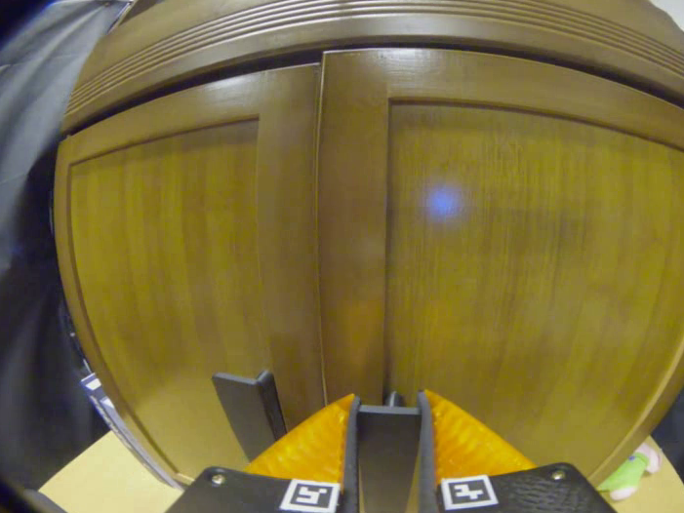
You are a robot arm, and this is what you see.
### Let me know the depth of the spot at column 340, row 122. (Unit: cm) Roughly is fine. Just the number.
13

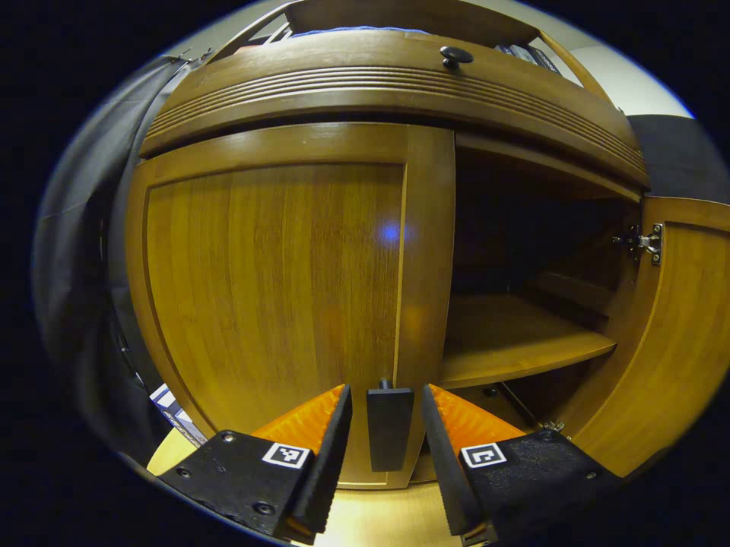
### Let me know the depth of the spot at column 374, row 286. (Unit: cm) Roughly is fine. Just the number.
14

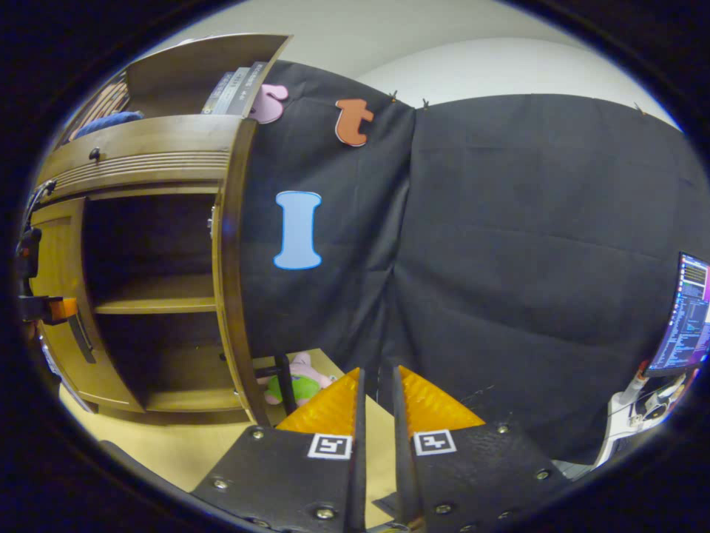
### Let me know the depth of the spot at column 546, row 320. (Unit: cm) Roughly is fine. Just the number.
51

